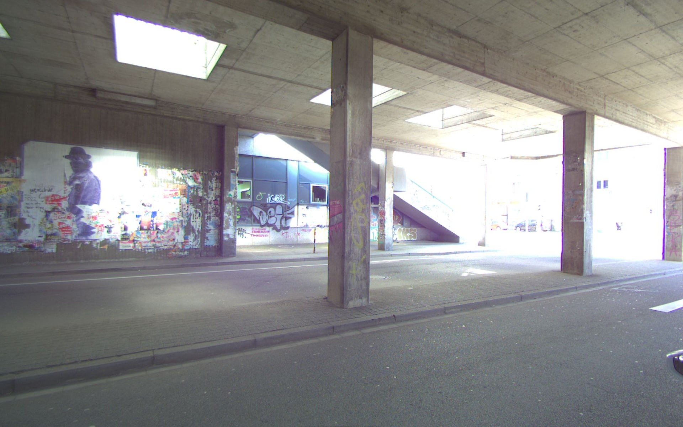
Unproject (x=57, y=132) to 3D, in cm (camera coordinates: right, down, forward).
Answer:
(-816, -227, 997)

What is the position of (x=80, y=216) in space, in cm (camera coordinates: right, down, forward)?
(-774, 2, 1027)

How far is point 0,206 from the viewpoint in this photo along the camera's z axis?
936 centimetres

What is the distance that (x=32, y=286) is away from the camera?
273 inches

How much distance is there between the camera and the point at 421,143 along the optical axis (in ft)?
56.0

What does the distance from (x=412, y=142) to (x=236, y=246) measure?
368 inches

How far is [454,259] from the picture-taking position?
12500 millimetres

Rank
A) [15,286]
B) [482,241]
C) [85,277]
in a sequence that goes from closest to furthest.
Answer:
[15,286] < [85,277] < [482,241]

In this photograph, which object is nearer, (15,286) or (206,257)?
(15,286)

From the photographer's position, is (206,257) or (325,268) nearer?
(325,268)

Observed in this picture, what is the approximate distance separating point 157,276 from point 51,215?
444 cm

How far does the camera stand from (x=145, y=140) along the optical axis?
1112 cm

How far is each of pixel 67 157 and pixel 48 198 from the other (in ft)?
4.02

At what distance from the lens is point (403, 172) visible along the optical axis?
21310 mm

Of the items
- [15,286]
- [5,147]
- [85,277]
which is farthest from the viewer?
[5,147]

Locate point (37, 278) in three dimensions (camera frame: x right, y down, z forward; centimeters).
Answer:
(-698, 137, 797)

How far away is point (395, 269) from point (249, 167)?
9.64 m

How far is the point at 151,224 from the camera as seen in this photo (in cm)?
1124

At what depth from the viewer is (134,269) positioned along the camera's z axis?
954 centimetres

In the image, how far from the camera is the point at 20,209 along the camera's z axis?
31.5ft

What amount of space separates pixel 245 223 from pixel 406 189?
8545mm

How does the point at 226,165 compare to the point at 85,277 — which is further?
the point at 226,165

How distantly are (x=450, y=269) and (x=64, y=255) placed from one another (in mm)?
11062
